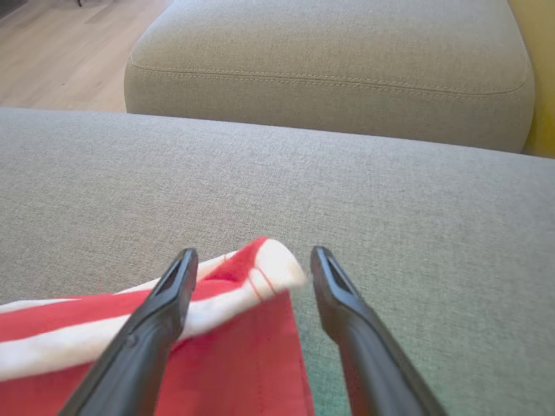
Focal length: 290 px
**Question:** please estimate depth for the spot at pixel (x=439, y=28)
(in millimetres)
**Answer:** 359 millimetres.

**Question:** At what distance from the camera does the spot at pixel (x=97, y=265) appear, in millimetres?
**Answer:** 166 millimetres.

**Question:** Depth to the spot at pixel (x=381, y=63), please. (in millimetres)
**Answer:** 348 millimetres.

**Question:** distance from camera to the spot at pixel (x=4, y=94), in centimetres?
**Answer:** 120 centimetres.

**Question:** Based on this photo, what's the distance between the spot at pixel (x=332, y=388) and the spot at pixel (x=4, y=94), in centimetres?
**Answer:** 179 centimetres.

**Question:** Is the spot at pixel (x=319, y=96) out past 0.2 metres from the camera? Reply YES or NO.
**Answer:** YES.

